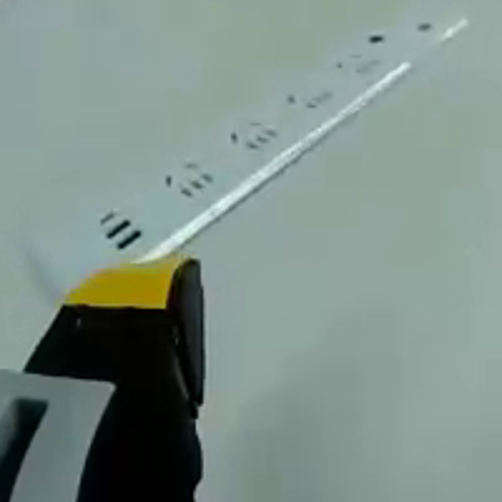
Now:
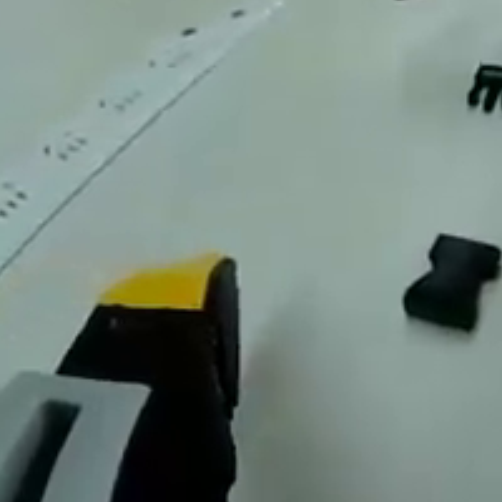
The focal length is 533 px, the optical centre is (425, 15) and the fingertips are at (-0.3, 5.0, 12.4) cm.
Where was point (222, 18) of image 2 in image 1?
[408, 30]
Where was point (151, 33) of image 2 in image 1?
[332, 35]
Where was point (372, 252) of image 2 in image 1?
out of view
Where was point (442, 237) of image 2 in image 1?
out of view
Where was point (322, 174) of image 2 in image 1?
out of view
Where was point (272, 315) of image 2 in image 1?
[438, 323]
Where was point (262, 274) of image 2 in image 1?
[444, 284]
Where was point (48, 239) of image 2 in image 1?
[234, 224]
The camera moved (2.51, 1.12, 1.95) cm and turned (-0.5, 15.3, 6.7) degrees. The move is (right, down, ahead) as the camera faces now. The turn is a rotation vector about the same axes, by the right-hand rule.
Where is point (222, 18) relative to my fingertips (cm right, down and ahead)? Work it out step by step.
In image 1: (408, 30)
Lens distortion: too large to triangulate
Depth: about 33.1 cm
Right of the camera: about -13.3 cm
Down from the camera: about 0.2 cm
From the fingertips = (right, down, depth) - fingertips = (-13.3, 0.2, 33.1) - (-0.3, 5.0, 12.4) = (-13.0, -4.8, 20.7) cm
Would closing now pinch that exact spot? no
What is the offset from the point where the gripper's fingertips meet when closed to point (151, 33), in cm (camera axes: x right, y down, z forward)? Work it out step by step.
In image 1: (332, 35)
Lens distortion: too large to triangulate
Depth: about 31.8 cm
Right of the camera: about -18.0 cm
Down from the camera: about 1.2 cm
From the fingertips = (right, down, depth) - fingertips = (-18.0, 1.2, 31.8) - (-0.3, 5.0, 12.4) = (-17.7, -3.8, 19.4) cm
Would closing now pinch that exact spot? no
